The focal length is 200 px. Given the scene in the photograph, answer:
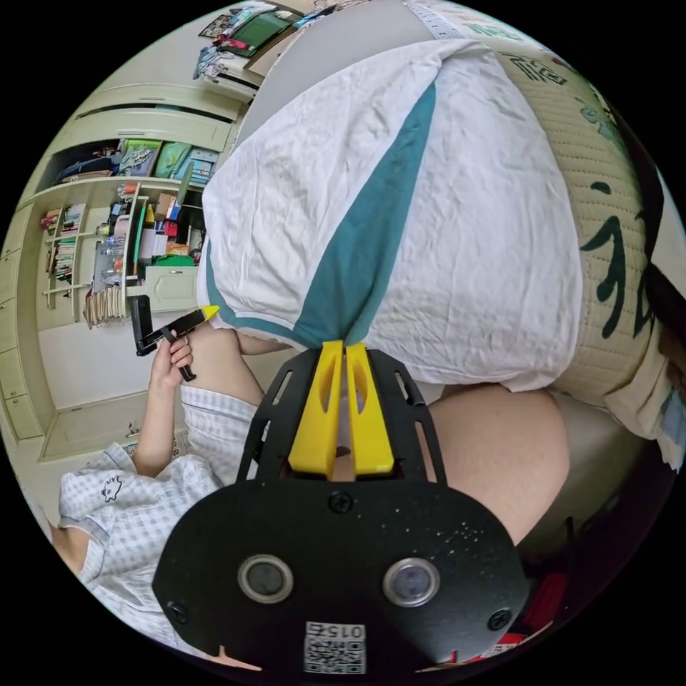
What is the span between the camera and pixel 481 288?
0.14 m

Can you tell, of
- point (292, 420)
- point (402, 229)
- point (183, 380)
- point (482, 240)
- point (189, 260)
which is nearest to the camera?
point (292, 420)

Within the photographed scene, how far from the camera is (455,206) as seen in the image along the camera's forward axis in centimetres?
12.9

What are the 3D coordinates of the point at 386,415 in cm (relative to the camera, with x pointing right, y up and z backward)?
(1.7, -2.6, -7.5)

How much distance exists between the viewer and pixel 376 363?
100mm

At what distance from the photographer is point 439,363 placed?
17.4 centimetres

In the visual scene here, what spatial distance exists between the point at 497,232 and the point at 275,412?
0.657ft

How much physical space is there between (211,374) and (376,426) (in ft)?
1.72

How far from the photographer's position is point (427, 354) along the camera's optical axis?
0.18 metres

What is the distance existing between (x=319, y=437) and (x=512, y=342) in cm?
17.1

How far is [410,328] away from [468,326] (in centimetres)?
5.1

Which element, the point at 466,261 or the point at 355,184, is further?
the point at 355,184

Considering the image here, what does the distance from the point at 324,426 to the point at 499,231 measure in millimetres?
190

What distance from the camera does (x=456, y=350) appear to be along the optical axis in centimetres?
16.0

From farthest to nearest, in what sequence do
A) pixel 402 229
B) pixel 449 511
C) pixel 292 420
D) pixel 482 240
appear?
1. pixel 402 229
2. pixel 482 240
3. pixel 292 420
4. pixel 449 511

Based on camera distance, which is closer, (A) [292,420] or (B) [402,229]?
(A) [292,420]

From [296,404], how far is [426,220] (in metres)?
0.18

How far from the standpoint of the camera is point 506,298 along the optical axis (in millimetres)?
127

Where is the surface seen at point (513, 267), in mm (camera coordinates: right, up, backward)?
(139, 66, -120)

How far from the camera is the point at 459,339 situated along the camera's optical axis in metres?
0.15

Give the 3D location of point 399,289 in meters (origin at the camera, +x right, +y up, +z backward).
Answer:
(0.051, 0.054, -0.173)

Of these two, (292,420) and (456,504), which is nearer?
(456,504)

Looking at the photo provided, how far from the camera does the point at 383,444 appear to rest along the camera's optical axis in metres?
0.07
